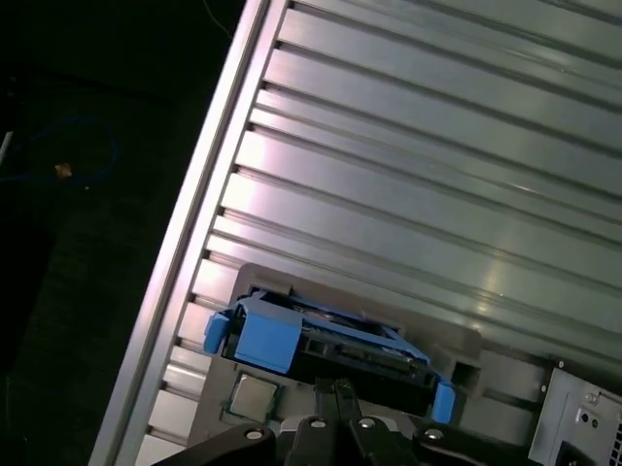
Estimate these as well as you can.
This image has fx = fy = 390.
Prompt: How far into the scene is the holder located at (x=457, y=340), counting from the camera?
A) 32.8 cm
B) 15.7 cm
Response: A

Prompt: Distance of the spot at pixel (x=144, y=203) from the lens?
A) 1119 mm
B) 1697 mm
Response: A

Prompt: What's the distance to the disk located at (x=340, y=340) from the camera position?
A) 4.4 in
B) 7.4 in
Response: B

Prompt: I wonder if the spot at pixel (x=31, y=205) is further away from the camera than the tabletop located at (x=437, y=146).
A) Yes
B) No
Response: A

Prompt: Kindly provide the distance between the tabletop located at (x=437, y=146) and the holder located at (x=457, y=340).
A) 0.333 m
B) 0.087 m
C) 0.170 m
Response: C

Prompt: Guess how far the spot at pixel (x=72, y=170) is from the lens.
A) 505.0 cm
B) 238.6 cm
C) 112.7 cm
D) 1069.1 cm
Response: C

